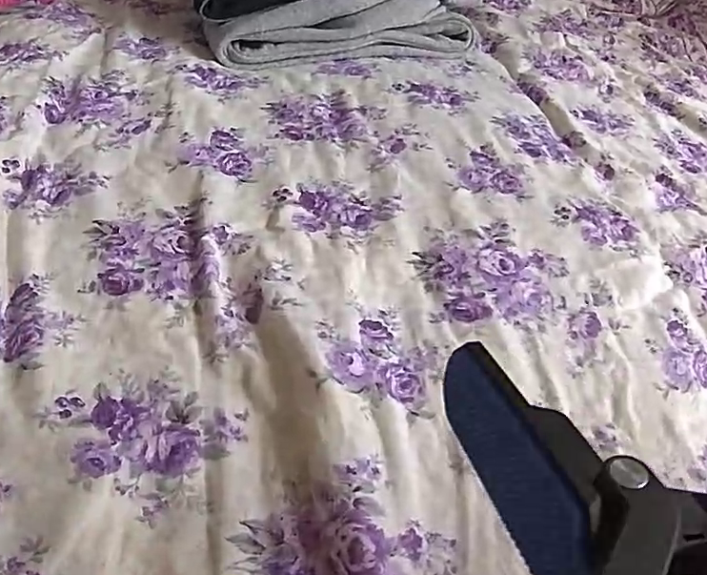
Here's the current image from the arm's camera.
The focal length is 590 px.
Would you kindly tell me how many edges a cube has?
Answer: A cube has twelve edges.
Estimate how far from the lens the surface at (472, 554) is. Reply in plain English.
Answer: The camera is 177 millimeters from the surface at (472, 554).
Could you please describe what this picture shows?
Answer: A dark gripper finger with a blue pad reaches over a rumpled, cream-coloured floral fabric, with folded grey cloth at the far end.
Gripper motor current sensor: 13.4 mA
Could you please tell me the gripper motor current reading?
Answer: 13.4 mA
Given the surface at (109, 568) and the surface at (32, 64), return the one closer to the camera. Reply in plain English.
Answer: Pretty sure it's the surface at (109, 568).
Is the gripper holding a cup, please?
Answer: No, there is no cup in the gripper.
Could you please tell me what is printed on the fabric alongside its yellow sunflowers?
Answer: The printed flowers are actually purple and look like roses, with leaves around them.
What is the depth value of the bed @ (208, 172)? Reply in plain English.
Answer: About 308 millimeters.
